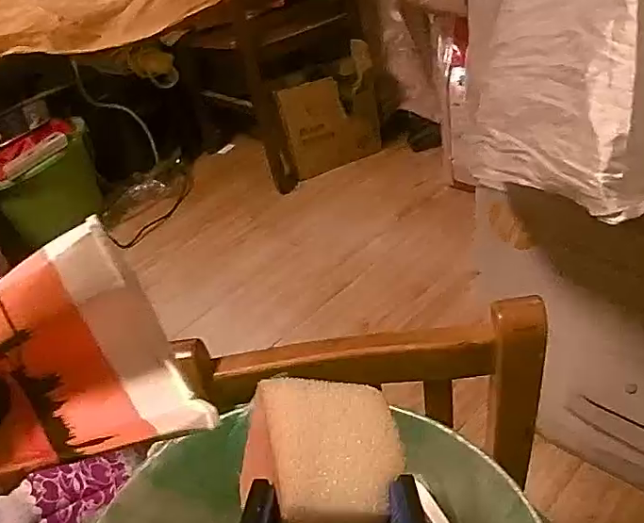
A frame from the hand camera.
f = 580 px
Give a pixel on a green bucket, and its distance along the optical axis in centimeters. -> [46, 187], 139 centimeters
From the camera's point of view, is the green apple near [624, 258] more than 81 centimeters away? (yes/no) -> not in view
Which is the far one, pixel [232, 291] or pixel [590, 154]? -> pixel [232, 291]
